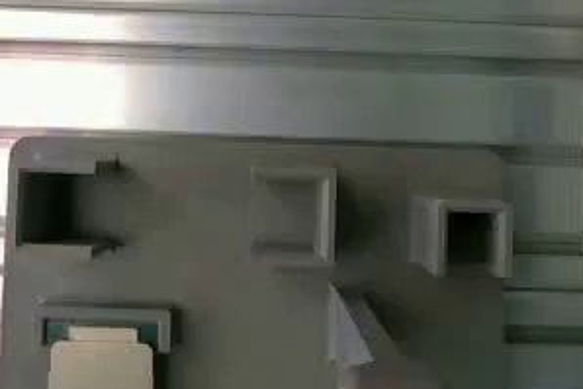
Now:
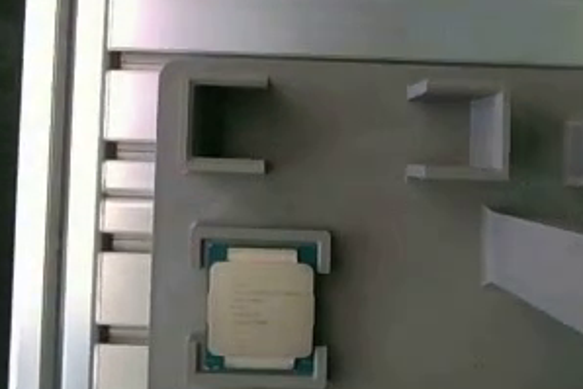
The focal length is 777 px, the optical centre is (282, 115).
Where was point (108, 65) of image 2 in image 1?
out of view
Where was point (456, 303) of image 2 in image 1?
[302, 380]
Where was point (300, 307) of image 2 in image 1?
[139, 386]
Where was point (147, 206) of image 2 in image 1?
out of view
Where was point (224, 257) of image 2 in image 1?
[65, 336]
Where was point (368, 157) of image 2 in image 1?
[215, 234]
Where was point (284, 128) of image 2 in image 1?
[132, 205]
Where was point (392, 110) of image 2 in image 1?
[239, 188]
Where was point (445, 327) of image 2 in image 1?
out of view
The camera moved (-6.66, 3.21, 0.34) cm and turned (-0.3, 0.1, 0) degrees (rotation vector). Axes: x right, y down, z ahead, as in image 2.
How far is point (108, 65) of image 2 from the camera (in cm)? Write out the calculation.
In image 1: out of view, so can't triangulate
Depth ≈ 34.4 cm
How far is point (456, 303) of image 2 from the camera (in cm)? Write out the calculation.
In image 1: (302, 380)
Lens distortion: small
With the camera's turn undone = (302, 380) rotated by (0.3, -0.1, 0) degrees = (301, 375)
Parallax in x = 301 − 456 = -155 px
Pixels from centre = 301 − 282 = 19 px
Depth = (focal length × move right − pixels from centre × move ahead) ÷ parallax = (777 × (-6.66) − 19 × 0.34) ÷ (-155) = (-5174.82 − 6.46) ÷ (-155) = -5181.28 ÷ (-155) = 33.4 cm
